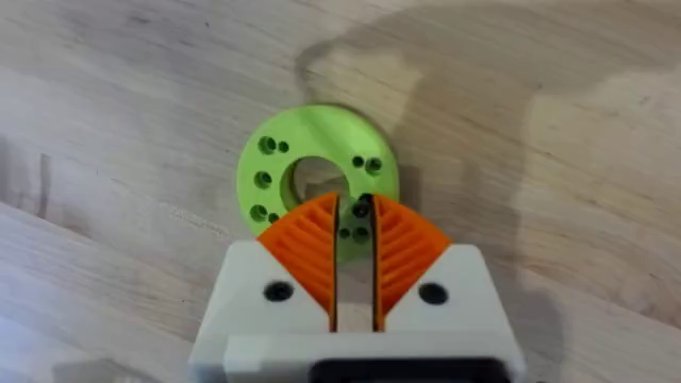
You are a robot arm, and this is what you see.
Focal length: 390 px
Question: the depth at the spot at (x=501, y=122)? Use inches.
Answer: The camera is 7.9 inches from the spot at (x=501, y=122).

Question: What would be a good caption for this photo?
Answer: A robot gripper reaches toward a round part with holes on a wooden surface.

Question: How far away does the spot at (x=277, y=213) sit from the point where this was shot? Use inches.
Answer: Maybe 8.4 inches.

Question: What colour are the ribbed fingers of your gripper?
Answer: The ribbed fingers are orange.

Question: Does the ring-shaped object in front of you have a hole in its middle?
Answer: Yes, it does.

Question: How far from the camera would you say the lime-green round dish @ (x=279, y=165) is? Use inches.
Answer: Close to 8.1 inches.

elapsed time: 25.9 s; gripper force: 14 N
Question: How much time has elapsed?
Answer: 25.9 s have elapsed.

